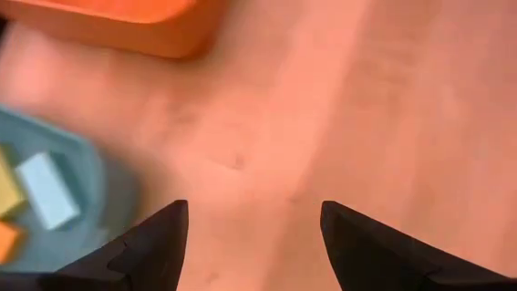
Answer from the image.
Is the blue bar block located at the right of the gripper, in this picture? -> Nope.
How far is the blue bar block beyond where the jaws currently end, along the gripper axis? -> 109 mm.
